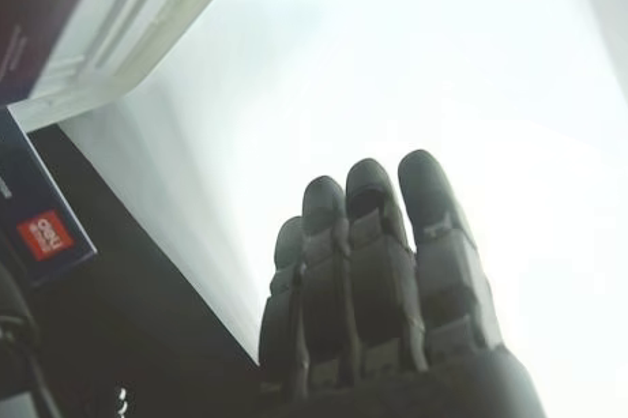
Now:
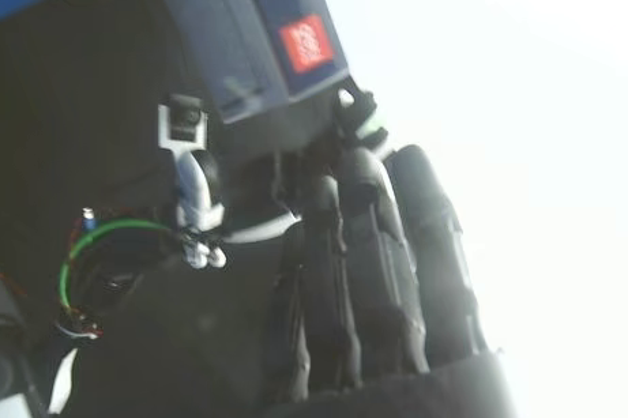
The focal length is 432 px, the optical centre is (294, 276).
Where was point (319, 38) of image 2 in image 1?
[58, 230]
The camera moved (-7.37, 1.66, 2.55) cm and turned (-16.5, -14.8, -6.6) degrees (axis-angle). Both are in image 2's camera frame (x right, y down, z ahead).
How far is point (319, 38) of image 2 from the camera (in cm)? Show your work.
Match in image 1: (58, 230)
Lens distortion: small
Corrected for the turn = (58, 230) rotated by (16.5, 14.8, 6.6) degrees = (189, 87)
Disparity in x = 189 - 319 = -130 px
Pixels from centre = 189 - 294 = -105 px
Depth = (focal length · move right - pixels from centre · move ahead) / disparity = (432 · (-7.37) - (-105) · 2.55) / (-130) = (-3183.84 - (-267.75)) / (-130) = -2916.09 / (-130) = 22.4 cm
